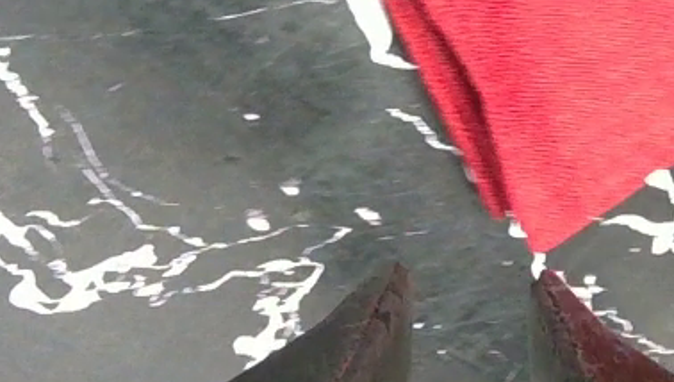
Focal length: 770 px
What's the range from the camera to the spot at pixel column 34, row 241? roughly 7.1 inches
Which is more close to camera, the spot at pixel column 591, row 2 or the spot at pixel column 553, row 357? the spot at pixel column 553, row 357
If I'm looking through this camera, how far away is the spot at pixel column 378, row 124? roughly 7.3 inches
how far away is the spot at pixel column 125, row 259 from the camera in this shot roughly 7.5 inches
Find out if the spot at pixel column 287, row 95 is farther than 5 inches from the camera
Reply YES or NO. YES
